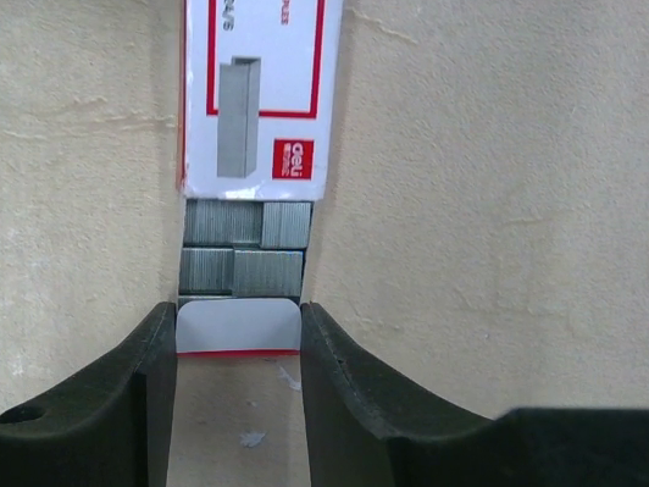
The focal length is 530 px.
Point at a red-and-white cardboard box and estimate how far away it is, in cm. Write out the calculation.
Location: (262, 3)
Edges: (184, 74), (334, 79)
Span in the image = √((334 - 184)² + (79 - 74)²) = 150 px
Real span ≈ 3.6 cm
Depth = focal length · real span / span in the image = 530 · 3.6 / 150 = 12.7 cm
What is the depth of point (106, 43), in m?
0.14
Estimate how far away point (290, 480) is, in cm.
16.5
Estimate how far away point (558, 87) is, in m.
0.15
